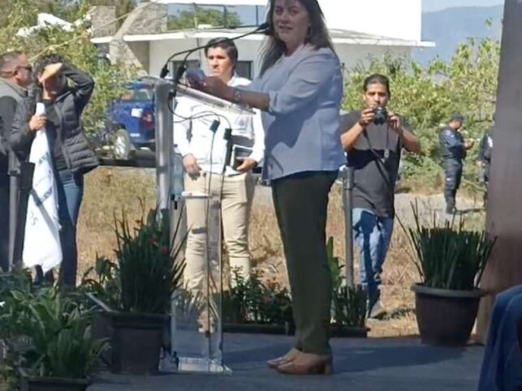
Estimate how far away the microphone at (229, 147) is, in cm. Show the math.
Edges: (228, 128), (229, 166)
Real size parallel to the image plane ~ 20.3 cm
Apparent size = sqrt((229 - 228)**2 + (166 - 128)**2) = 38 px
Focal length ~ 1560 px
Distance from the camera = focal length * real size / apparent size = 1560 * 20.3 / 38 = 833.4 cm
